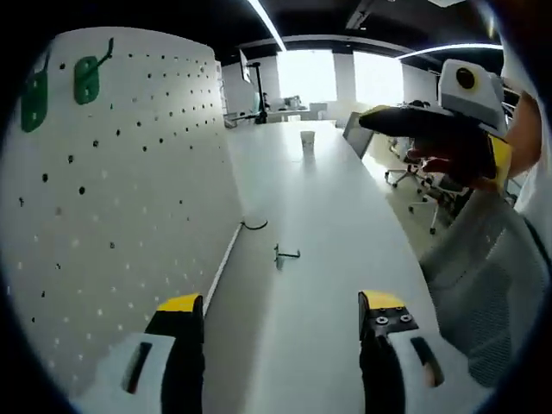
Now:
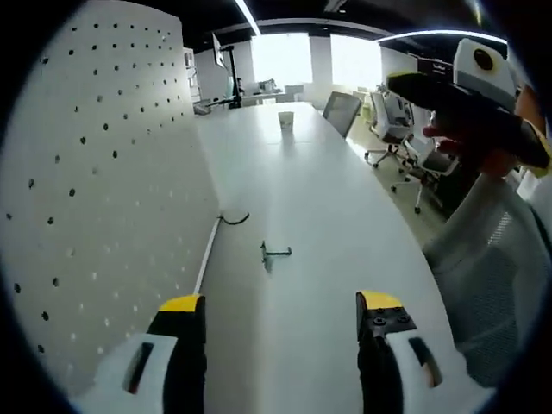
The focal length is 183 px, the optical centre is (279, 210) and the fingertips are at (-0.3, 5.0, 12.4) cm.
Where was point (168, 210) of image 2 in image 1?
[190, 211]
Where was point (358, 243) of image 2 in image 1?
[361, 252]
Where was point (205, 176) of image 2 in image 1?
[233, 185]
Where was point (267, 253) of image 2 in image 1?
[279, 254]
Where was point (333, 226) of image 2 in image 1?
[340, 236]
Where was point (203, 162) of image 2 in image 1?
[233, 174]
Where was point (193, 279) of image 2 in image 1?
[210, 279]
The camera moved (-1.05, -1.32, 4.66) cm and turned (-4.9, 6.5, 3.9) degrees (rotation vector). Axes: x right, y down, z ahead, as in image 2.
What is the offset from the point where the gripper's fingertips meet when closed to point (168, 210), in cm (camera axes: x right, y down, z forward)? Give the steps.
Match in image 1: (190, 211)
Lens distortion: too large to triangulate
Depth ≈ 17.8 cm
Right of the camera ≈ -12.4 cm
Down from the camera ≈ -0.1 cm
From the fingertips = (right, down, depth) - fingertips = (-12.4, -0.1, 17.8) - (-0.3, 5.0, 12.4) = (-12.1, -5.1, 5.4) cm
Between the fingers? no
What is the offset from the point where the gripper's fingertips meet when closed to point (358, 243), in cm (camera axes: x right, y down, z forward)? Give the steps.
Match in image 1: (361, 252)
Lens distortion: too large to triangulate
Depth ≈ 26.6 cm
Right of the camera ≈ 12.5 cm
Down from the camera ≈ 5.2 cm
From the fingertips = (right, down, depth) - fingertips = (12.5, 5.2, 26.6) - (-0.3, 5.0, 12.4) = (12.8, 0.2, 14.2) cm
Between the fingers? no
